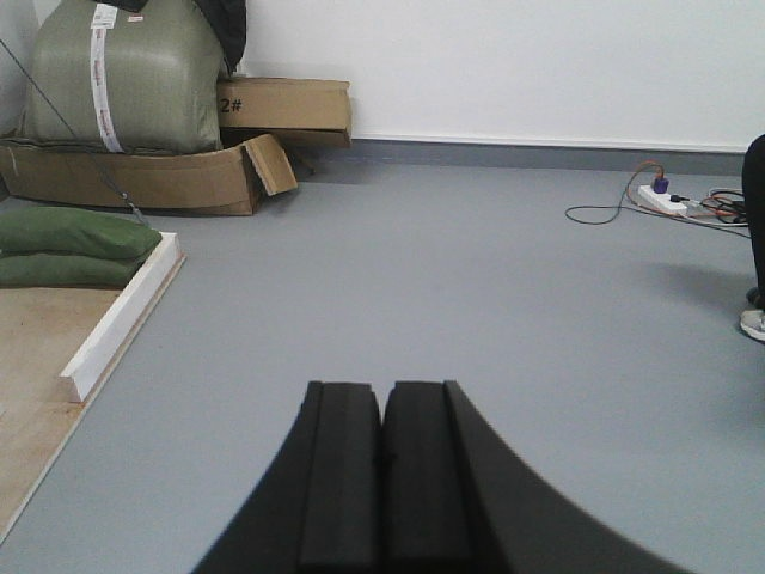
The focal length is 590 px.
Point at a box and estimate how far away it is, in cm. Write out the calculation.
Position in the image: (306, 113)
Endpoints: (283, 142), (285, 79)
Apparent span = √((285 − 283)² + (142 − 79)²) = 63 px
Real span ≈ 24.9 cm
Distance from the camera = focal length × real span / apparent span = 590 × 24.9 / 63 = 233.2 cm
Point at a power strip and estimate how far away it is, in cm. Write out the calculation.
Position in the image: (654, 200)
Endpoints: (639, 192), (687, 211)
Apparent span = √((687 − 639)² + (211 − 192)²) = 52 px
Real span ≈ 19.2 cm
Distance from the camera = focal length × real span / apparent span = 590 × 19.2 / 52 = 217.8 cm
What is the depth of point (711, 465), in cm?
123.4
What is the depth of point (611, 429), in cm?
131.2
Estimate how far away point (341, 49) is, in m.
2.39
